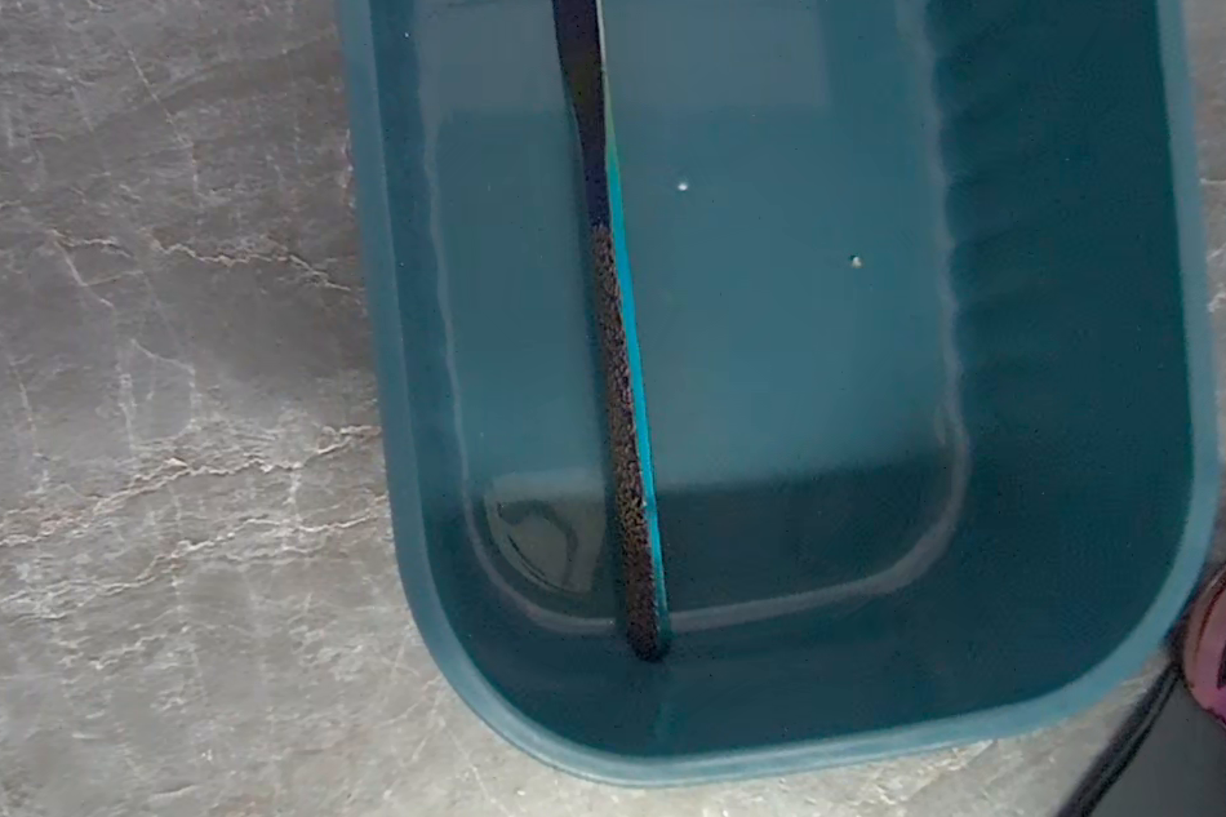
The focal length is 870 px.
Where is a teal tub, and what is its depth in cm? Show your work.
Location: (1175, 360)
Edges: (365, 250), (1194, 170)
Apparent size = √((1194 − 365)² + (250 − 170)²) = 833 px
Actual size ≈ 16.3 cm
Distance from the camera = focal length × actual size / apparent size = 870 × 16.3 / 833 = 17.0 cm
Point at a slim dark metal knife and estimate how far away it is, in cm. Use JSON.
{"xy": [596, 200], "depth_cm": 22.1}
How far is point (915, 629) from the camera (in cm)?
21.2
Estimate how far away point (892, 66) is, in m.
0.231
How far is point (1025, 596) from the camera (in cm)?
20.0
